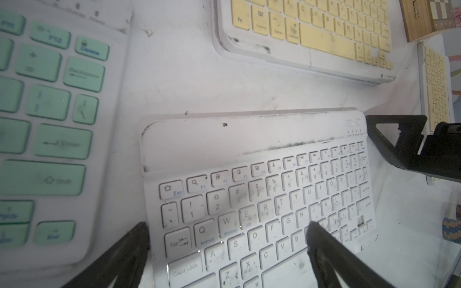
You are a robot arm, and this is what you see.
Is the mint green keypad at (47,100) inside 6 cm of the manipulator's finger tips? -> nope
Move the jaws to point at the mint keyboard at (61,62): how far each way? -> 8.5 cm left and 8.4 cm up.
Ignoring left-right and up-down, how far ahead of the fingers along the tool axis is the mint keyboard at (61,62)? -> 2.7 cm forward.
